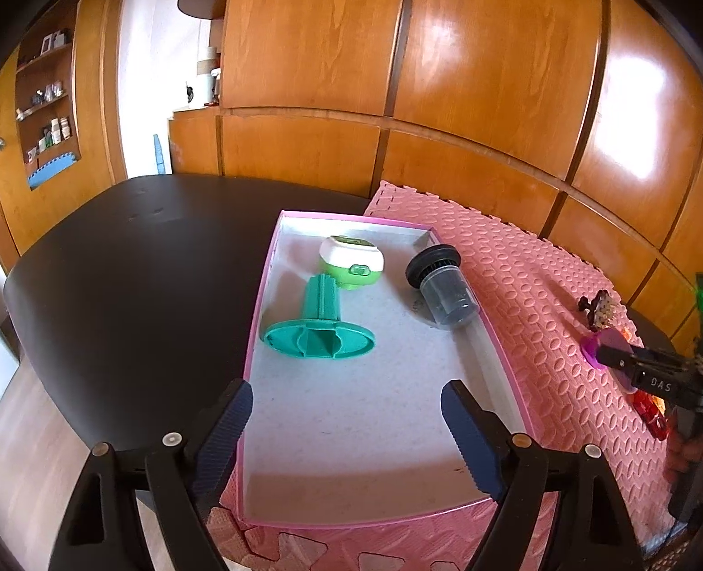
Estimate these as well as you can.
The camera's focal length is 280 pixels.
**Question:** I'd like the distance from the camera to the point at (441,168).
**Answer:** It's roughly 48.6 centimetres from the lens.

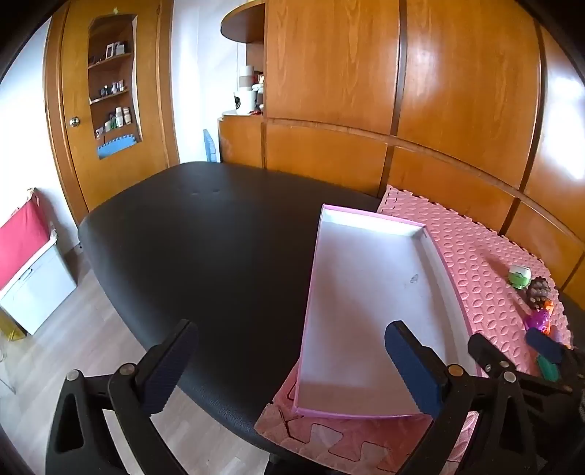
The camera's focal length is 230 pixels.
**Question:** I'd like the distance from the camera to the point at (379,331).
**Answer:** It's roughly 21.7 centimetres from the lens.

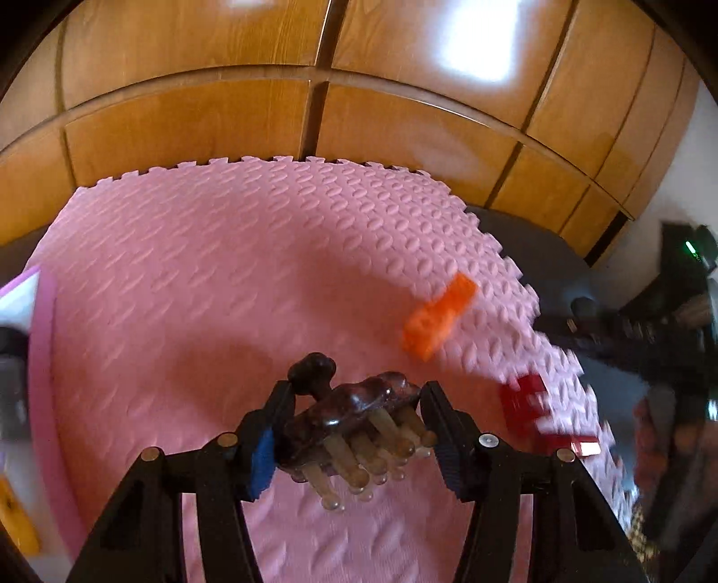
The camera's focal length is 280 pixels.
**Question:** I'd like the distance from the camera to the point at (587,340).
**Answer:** It's roughly 13.9 centimetres from the lens.

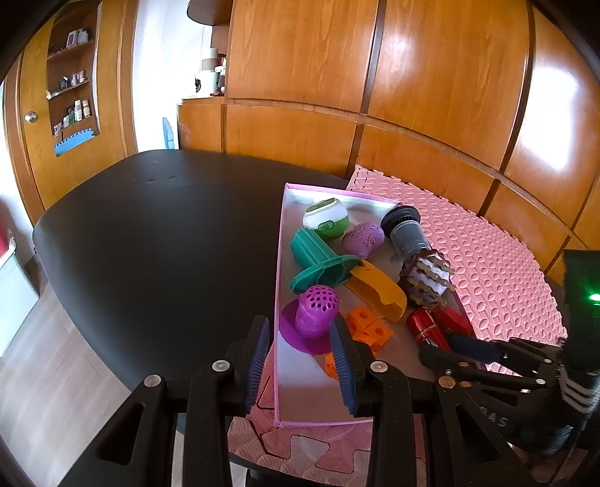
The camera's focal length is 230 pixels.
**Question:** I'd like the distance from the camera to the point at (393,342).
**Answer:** It's roughly 19.0 centimetres from the lens.

